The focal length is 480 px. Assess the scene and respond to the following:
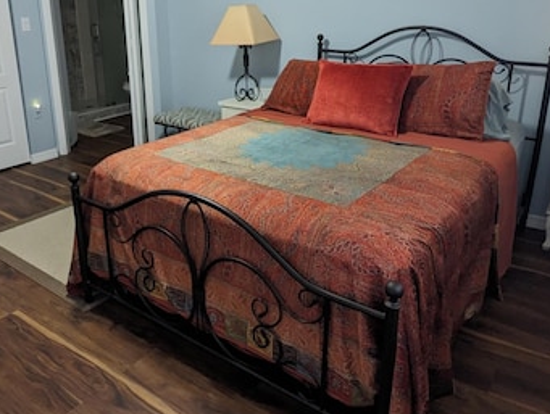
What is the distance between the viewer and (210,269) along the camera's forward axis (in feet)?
6.09

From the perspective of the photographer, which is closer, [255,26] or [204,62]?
[255,26]

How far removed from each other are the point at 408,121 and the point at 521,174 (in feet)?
3.01

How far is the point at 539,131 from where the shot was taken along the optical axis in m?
2.86

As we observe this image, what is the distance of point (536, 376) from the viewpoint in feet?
6.67

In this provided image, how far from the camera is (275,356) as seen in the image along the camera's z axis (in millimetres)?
1799

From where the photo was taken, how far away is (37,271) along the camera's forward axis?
2688 millimetres

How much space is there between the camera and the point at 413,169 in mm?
2106

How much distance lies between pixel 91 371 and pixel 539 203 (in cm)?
276

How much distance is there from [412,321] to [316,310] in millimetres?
312

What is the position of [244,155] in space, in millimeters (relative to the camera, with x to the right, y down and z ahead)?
(-151, -258, 2267)

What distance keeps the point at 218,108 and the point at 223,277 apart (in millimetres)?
2864

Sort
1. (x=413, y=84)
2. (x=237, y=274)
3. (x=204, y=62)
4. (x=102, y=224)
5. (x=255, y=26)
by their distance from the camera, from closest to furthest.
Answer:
(x=237, y=274)
(x=102, y=224)
(x=413, y=84)
(x=255, y=26)
(x=204, y=62)

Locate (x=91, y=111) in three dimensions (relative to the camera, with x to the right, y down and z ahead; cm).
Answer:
(-239, -125, 596)

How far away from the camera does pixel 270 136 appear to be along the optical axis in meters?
2.59

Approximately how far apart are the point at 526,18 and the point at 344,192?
6.20 feet

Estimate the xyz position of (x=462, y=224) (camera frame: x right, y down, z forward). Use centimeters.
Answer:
(69, 5, 181)

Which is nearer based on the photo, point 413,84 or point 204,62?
point 413,84

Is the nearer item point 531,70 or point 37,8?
point 531,70

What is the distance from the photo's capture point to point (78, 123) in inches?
219

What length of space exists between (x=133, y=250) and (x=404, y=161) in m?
1.29

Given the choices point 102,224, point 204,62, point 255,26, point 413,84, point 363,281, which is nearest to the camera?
point 363,281

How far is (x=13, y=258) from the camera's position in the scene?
279 cm
